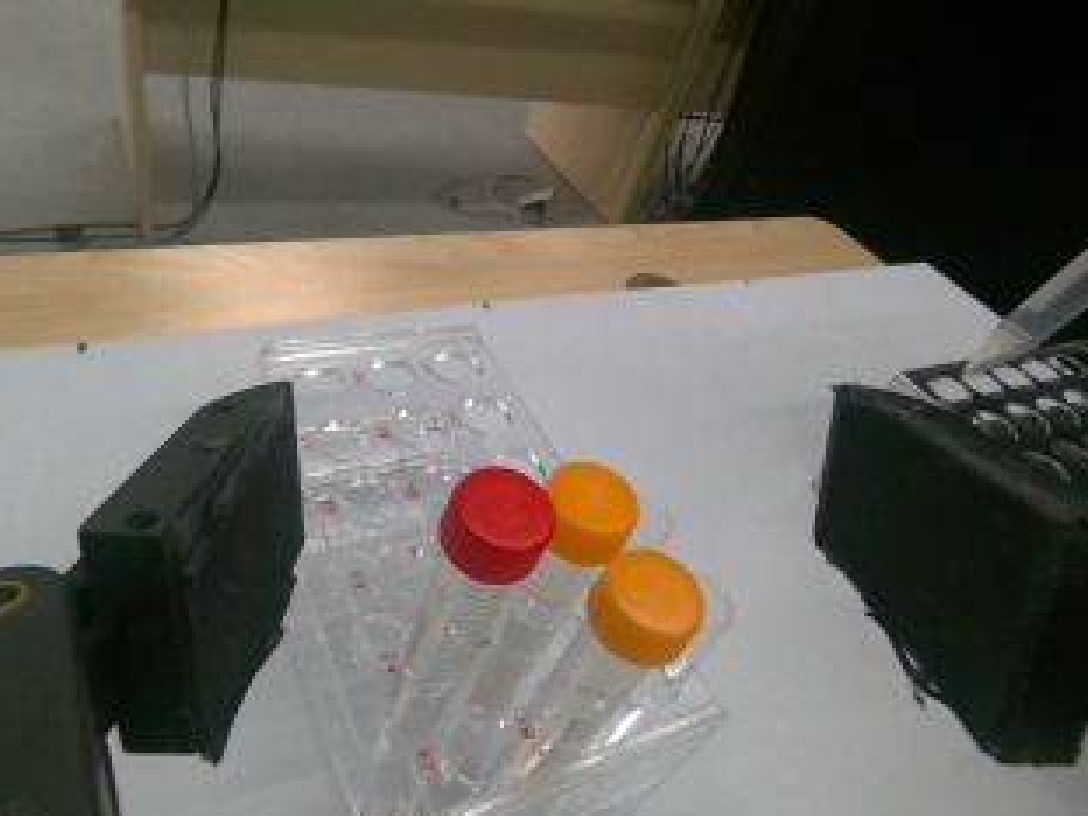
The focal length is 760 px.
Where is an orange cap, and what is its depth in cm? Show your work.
Pixel: (645, 604)
Edge pixels: (614, 654), (676, 561)
Span in pixels = √((676 - 614)² + (654 - 561)²) = 112 px
Real span ≈ 2.2 cm
Depth = focal length · real span / span in pixels = 760 · 2.2 / 112 = 14.9 cm
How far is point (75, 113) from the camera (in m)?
1.865
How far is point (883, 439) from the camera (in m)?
0.092
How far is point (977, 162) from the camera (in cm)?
108.6
